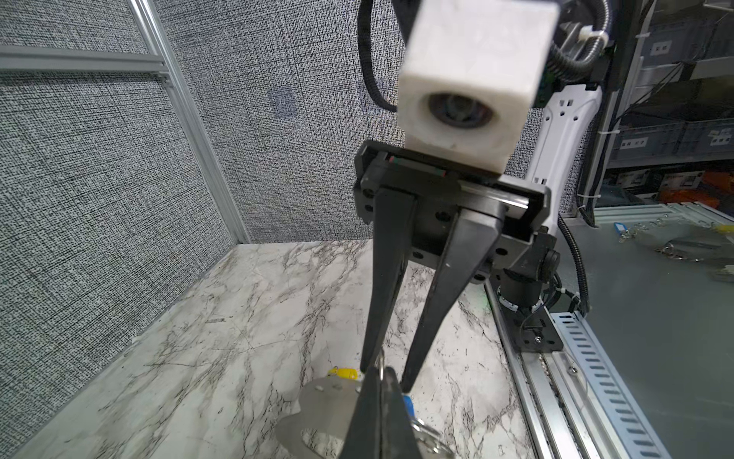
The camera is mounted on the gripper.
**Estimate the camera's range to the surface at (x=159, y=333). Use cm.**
52.9 centimetres

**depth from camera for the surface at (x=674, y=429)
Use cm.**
29.3 centimetres

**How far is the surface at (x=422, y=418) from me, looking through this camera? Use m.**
0.337 metres

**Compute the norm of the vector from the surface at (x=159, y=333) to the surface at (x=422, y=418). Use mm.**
546 millimetres

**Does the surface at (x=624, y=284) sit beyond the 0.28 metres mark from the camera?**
Yes

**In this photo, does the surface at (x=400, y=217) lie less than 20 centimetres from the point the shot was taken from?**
Yes

